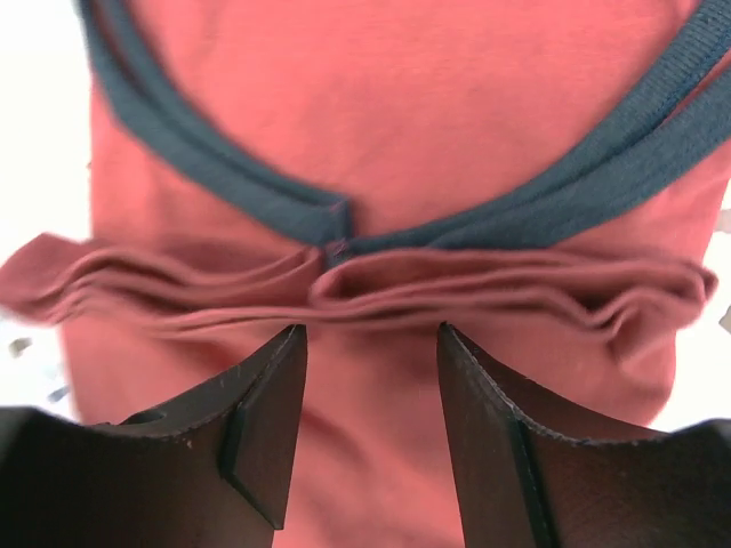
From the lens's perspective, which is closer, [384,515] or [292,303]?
[292,303]

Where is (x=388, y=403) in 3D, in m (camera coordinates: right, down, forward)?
(0.005, 0.047, 0.171)

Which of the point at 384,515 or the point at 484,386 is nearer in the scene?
the point at 484,386

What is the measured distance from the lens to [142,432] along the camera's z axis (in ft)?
0.197

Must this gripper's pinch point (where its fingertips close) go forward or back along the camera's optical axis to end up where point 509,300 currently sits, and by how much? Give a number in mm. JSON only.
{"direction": "back", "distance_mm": 18}

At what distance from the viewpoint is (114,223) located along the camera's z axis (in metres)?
0.191

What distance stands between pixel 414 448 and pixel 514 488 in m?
0.109

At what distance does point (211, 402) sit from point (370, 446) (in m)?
0.106

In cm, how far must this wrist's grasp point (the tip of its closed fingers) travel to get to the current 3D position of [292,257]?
4.0

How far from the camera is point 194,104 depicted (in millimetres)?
177

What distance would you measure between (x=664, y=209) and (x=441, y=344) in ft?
0.272

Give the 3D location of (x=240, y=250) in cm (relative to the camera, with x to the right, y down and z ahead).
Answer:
(-5.4, -1.2, 18.1)

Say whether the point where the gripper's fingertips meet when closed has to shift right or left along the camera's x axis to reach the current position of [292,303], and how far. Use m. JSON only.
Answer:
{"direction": "left", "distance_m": 0.026}

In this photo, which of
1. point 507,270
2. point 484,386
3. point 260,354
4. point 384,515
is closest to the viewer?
point 484,386

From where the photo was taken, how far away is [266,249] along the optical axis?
0.178 m

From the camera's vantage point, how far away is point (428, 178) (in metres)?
0.166

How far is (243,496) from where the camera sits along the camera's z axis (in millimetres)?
79

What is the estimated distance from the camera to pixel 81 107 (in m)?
0.195

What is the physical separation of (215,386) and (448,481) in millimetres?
114

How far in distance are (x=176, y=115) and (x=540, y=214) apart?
0.143m

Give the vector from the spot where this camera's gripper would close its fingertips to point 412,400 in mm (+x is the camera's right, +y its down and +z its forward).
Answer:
(16, 27, 19)

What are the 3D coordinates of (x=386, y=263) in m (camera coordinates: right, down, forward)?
(0.004, -0.006, 0.140)

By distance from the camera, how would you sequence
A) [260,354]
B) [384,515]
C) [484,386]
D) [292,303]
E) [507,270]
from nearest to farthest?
[484,386] < [260,354] < [507,270] < [292,303] < [384,515]

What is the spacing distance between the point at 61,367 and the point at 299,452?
0.515 feet

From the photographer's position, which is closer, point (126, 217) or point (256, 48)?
point (256, 48)

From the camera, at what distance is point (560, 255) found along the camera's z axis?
0.452ft

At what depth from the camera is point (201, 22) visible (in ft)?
0.560
